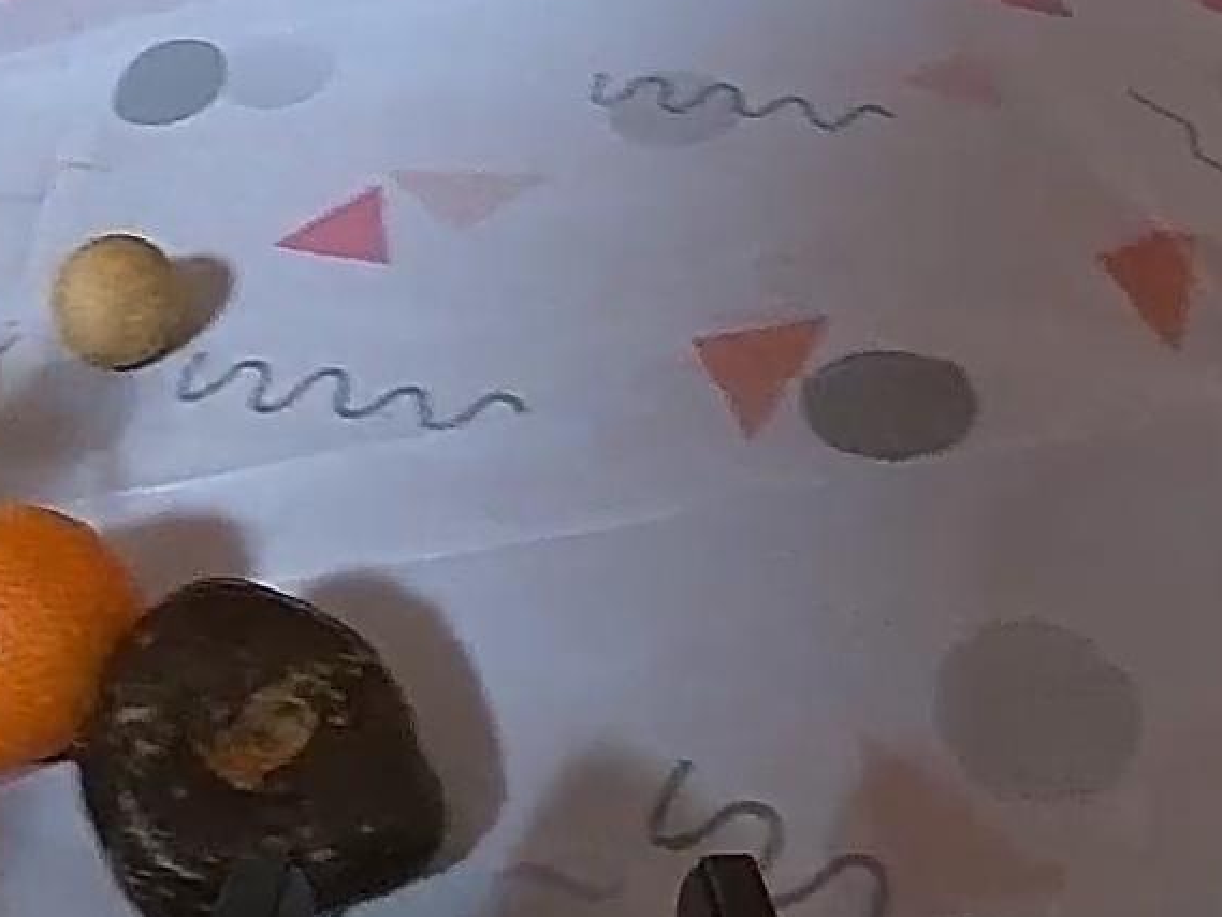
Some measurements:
How wide is the small yellow fruit located at (119,303), so I know how far to open the claw?
1 inch

